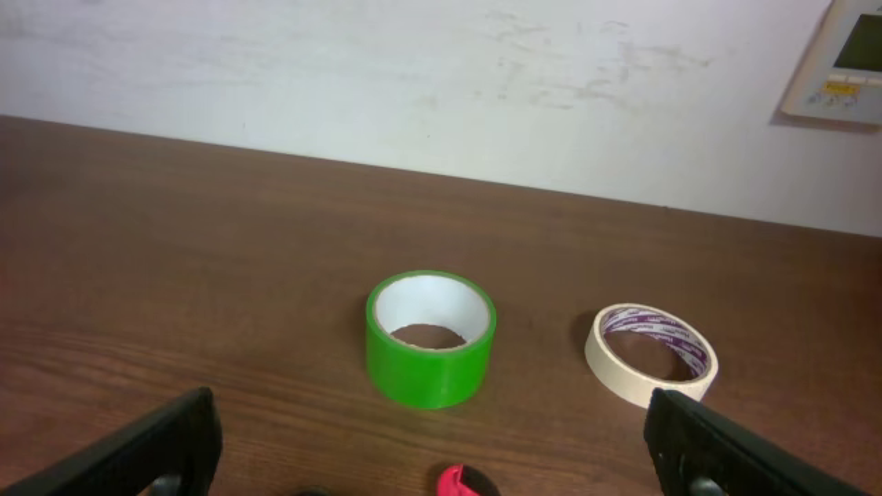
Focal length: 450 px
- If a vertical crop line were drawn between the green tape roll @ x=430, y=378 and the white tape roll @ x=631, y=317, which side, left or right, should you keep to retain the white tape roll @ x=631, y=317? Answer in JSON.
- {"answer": "right"}
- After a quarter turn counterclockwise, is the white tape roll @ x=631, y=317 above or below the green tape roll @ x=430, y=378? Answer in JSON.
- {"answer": "above"}
